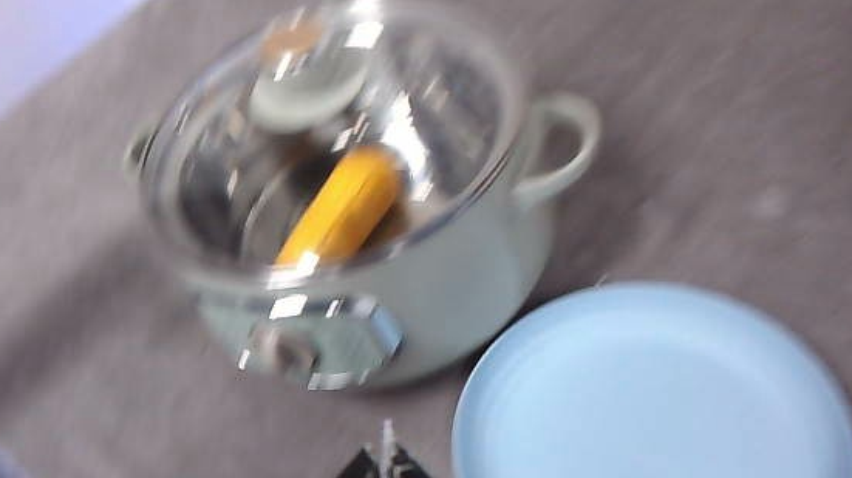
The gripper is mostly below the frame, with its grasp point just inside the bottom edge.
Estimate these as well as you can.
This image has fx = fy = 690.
**How much should the claw move across and up or down to aim at the lid near (x=396, y=75), in centimetres? Positive means right and down.**
[1.0, -6.2]

**Looking at this frame, how far are the fingertips from the plate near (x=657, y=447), in centimetres?**
29.4

**Question for the scene: gripper goes 29 cm ahead in its facing direction — is the lid near (x=396, y=75) still beyond it? Return a boolean.**
True

